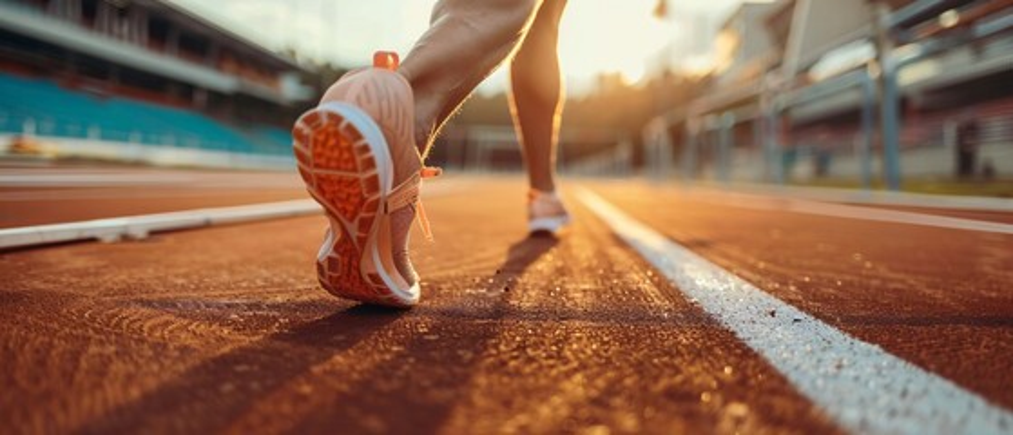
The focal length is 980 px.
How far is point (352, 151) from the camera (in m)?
0.947
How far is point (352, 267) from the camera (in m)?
0.991
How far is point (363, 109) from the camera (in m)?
0.967
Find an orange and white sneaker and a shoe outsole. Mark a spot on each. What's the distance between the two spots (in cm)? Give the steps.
Orange and white sneaker: at (365, 183), depth ≈ 95.4 cm
Shoe outsole: at (345, 203), depth ≈ 96.0 cm
Gap in the image plane ≈ 2.8 cm
Depth gap = 96.0 − 95.4 = 0.6 cm
Total distance = √(gap in the image plane² + depth gap²) = √(2.8² + 0.6²) = 2.9 cm
